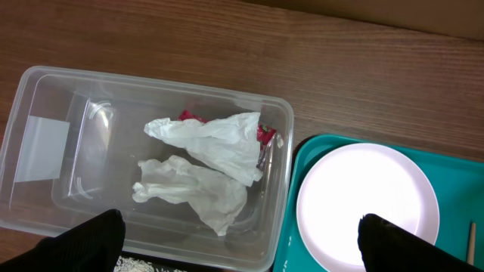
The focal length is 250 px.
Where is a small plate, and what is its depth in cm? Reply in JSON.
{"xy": [365, 180], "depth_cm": 34.4}
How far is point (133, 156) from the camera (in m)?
0.372
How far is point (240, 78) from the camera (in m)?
0.375
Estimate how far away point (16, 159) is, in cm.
28.9
